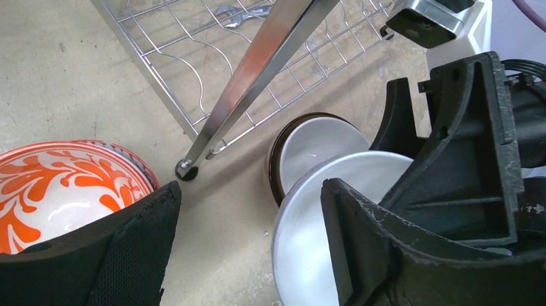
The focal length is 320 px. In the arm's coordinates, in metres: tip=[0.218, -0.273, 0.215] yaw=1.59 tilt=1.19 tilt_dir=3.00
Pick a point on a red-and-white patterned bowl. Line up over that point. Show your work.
Red-and-white patterned bowl: pixel (54, 184)
Going straight down, the gripper lands at: (193, 215)
Error right in the picture ~ -0.110 m
Error up in the picture ~ 0.012 m
Picture right, in the arm's axes = (cos(yaw), sin(yaw)) = (cos(1.59), sin(1.59)) = (-0.019, 1.000)
Picture up, in the arm's axes = (-sin(yaw), cos(yaw)) = (-1.000, -0.019)
Move = error right * picture right + error up * picture up = -0.110 * (-0.019, 1.000) + 0.012 * (-1.000, -0.019) = (-0.010, -0.110) m
Goal = tip + move = (0.218, -0.273) + (-0.010, -0.110) = (0.208, -0.383) m
Length of the move = sqrt((-0.010)**2 + (-0.110)**2) = 0.110 m
Already lined up (within 0.02 m)? 0.110 >= 0.02, so no
